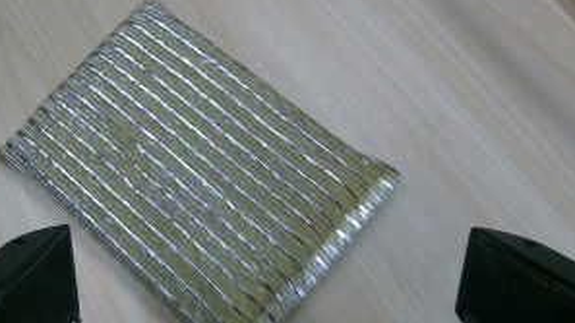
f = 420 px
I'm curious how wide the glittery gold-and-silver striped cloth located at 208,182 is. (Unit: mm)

It's about 85 millimetres across.

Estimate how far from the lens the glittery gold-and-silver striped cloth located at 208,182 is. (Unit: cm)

Around 15.0 centimetres.

